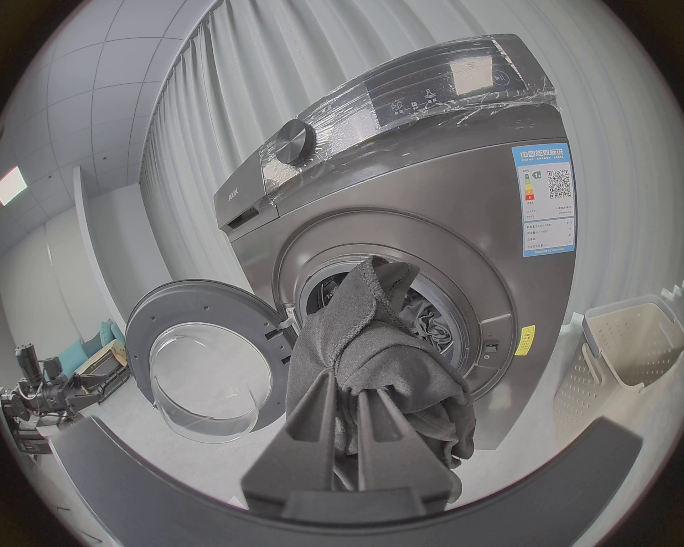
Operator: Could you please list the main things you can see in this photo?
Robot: I can see a washing machine, dark fabric, gripper jaws, a light-coloured basket, pale curtains and some dark equipment on the left.
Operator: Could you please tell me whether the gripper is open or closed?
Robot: The gripper is closed on a piece of dark cloth.
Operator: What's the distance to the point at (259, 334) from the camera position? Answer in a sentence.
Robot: The distance from the camera to the point at (259, 334) comes out to 14.6 inches.
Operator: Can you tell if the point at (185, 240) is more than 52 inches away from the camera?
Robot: yes
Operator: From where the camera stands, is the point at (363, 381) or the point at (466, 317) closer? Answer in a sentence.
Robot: Of the point at (363, 381) and the point at (466, 317), the camera is closer to the point at (363, 381).
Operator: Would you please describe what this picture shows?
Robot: A gripper holds a dark piece of cloth in front of a grey front-loading washing machine with its round door open, in a room with pale curtains and a light-coloured basket to the right.
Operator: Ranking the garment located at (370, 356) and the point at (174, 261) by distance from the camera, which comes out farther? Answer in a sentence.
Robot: Given the garment located at (370, 356) and the point at (174, 261), the farther one from the lens is the point at (174, 261).
